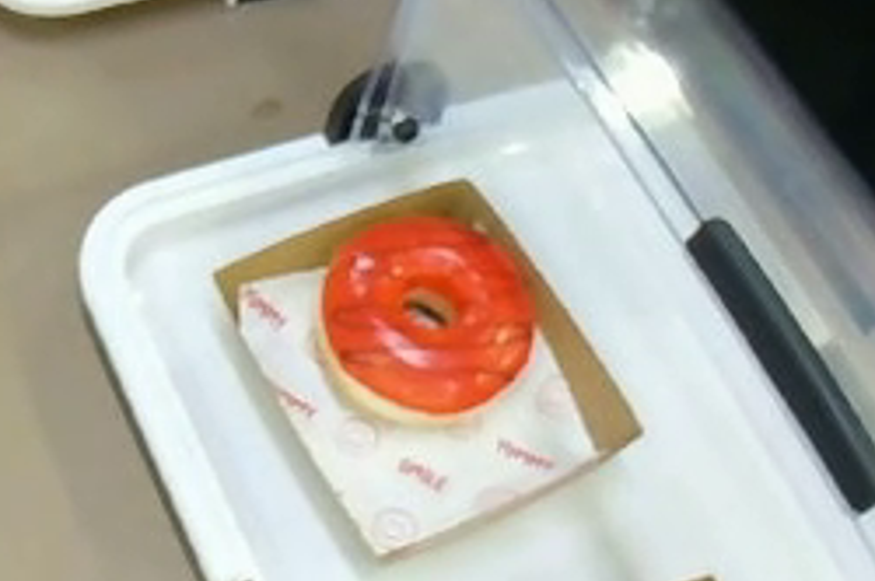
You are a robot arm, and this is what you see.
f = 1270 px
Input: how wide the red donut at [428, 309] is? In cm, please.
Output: Something like 8.7 cm.
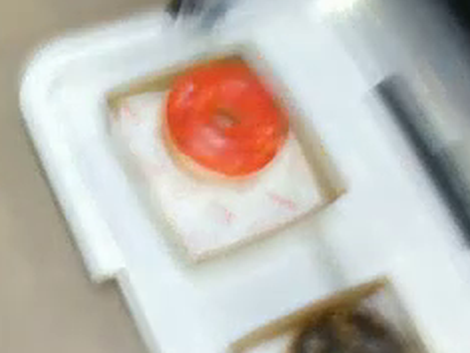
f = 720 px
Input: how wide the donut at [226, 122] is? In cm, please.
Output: Something like 8.9 cm.
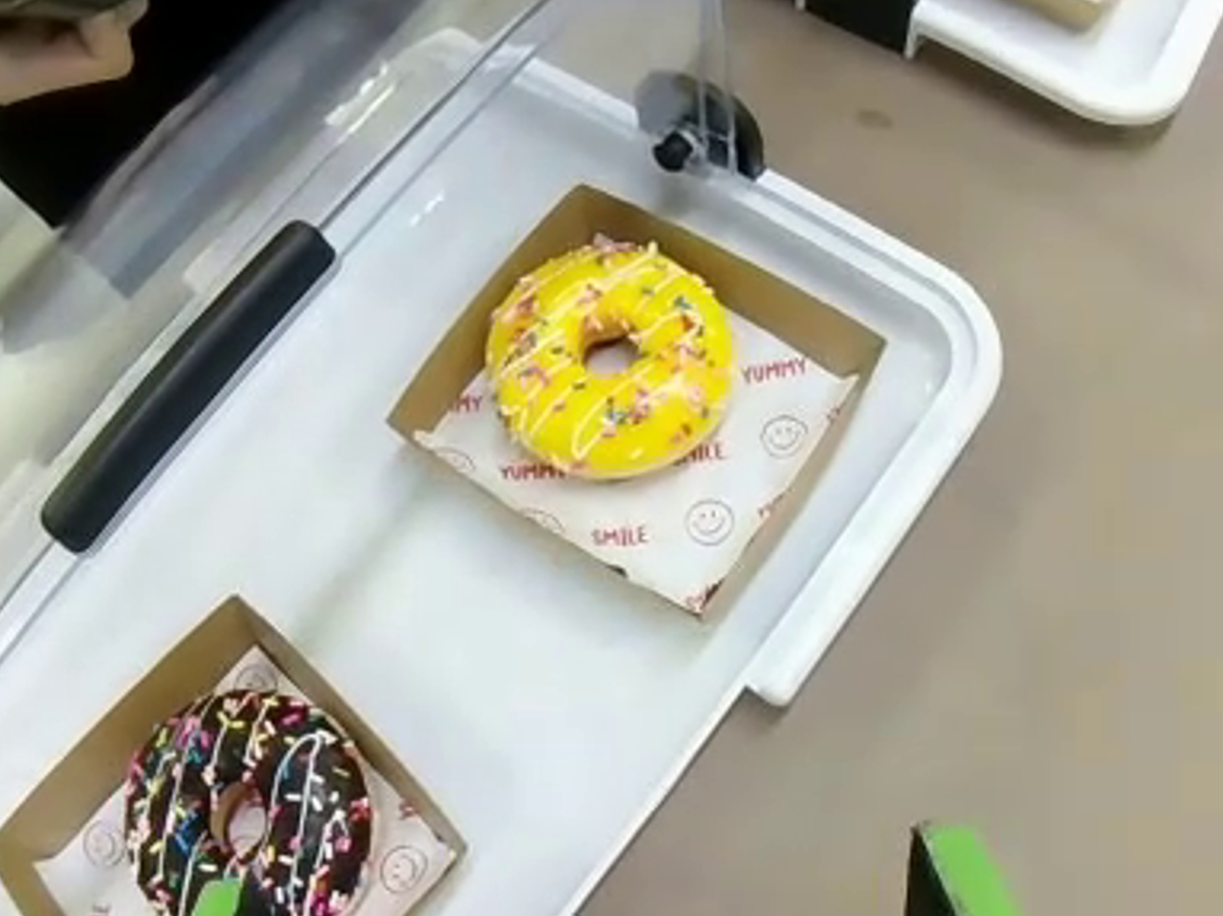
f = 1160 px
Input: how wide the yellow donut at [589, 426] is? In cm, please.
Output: Something like 9.1 cm.
